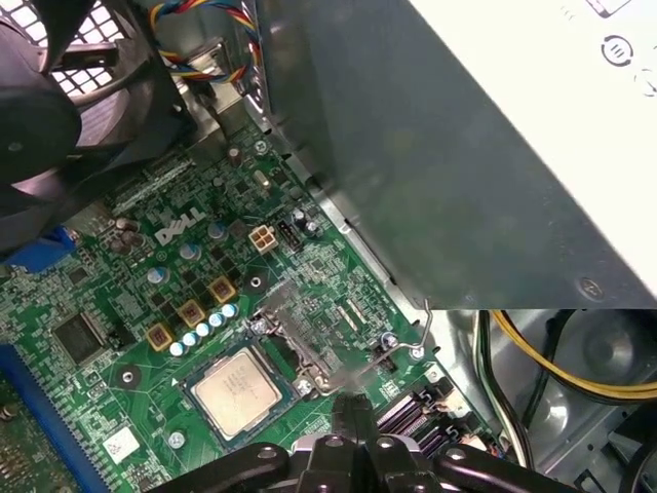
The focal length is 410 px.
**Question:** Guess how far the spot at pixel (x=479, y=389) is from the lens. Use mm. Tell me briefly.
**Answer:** Roughly 212 millimetres.

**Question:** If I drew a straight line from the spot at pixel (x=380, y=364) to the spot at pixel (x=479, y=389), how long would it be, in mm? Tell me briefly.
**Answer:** It's about 57 millimetres.

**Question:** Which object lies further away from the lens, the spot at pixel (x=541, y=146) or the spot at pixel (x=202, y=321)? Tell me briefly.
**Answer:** It would be the spot at pixel (x=202, y=321).

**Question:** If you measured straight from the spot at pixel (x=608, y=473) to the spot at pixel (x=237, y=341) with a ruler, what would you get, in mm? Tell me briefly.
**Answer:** It comes to 204 millimetres.

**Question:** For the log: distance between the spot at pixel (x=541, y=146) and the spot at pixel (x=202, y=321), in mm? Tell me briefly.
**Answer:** I get 167 millimetres.

